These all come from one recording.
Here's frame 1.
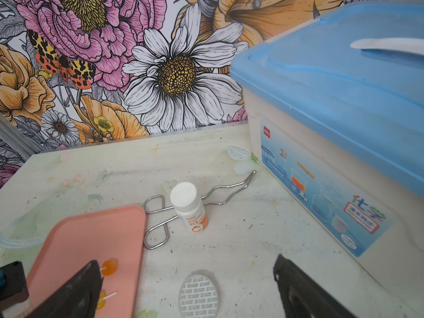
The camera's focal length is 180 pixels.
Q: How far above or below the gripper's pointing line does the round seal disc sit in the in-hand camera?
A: 6.8 inches down
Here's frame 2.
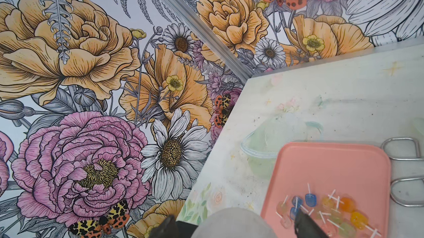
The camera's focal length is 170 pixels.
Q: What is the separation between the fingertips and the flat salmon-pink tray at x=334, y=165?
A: approximately 12.5 inches
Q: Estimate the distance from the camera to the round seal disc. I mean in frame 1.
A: approximately 9.9 inches
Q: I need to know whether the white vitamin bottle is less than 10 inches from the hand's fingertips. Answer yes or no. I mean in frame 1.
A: yes
